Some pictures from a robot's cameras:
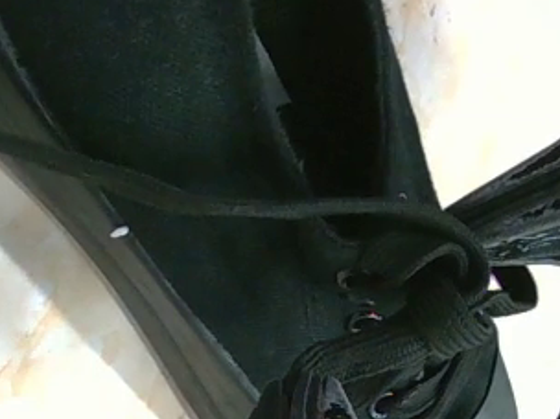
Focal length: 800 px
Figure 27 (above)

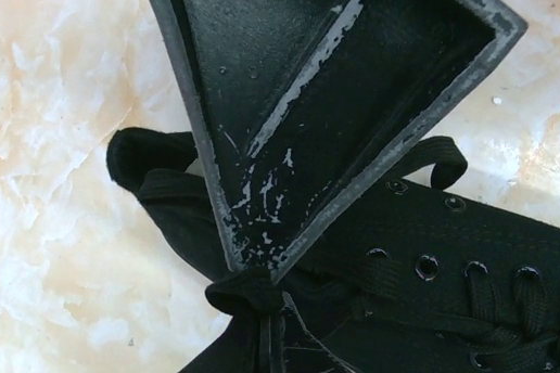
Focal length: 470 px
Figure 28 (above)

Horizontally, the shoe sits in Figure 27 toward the left.
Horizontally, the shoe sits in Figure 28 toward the right.
